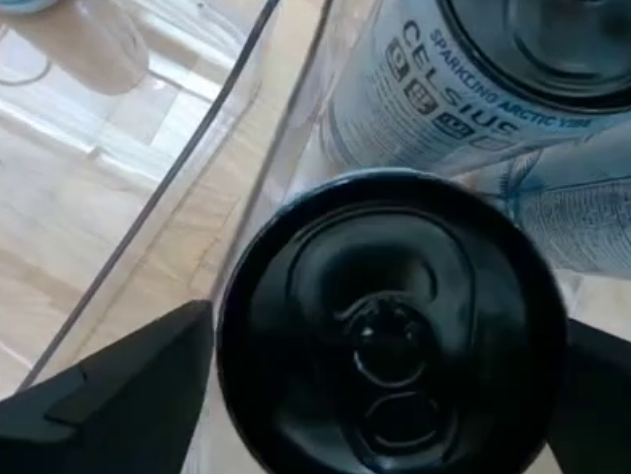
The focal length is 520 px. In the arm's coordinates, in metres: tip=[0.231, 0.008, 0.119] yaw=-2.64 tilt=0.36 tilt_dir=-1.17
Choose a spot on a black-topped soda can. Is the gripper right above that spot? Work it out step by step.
Black-topped soda can: at (393, 336)
Going straight down, the gripper lands at: (367, 315)
Error right in the picture ≈ 0.002 m
Error up in the picture ≈ -0.001 m
Picture right, in the arm's axes = (cos(yaw), sin(yaw)) = (cos(-2.64), sin(-2.64)) = (-0.877, -0.481)
Picture up, in the arm's axes = (-sin(yaw), cos(yaw)) = (0.481, -0.877)
Move = error right × picture right + error up × picture up = 0.002 × (-0.877, -0.481) + (-0.001) × (0.481, -0.877) = (-0.002, 0.000) m
Target = tip + move = (0.231, 0.008) + (-0.002, 0.000) = (0.229, 0.008) m
Length of the move = √((-0.002)² + 0.000²) = 0.002 m
Lined up (within 0.02 m)? 0.002 < 0.02, so yes
